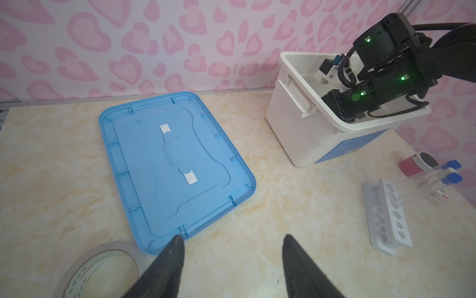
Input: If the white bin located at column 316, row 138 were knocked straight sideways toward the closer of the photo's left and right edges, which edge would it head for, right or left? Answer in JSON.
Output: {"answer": "right"}
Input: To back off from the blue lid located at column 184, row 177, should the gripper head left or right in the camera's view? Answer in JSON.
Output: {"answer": "right"}
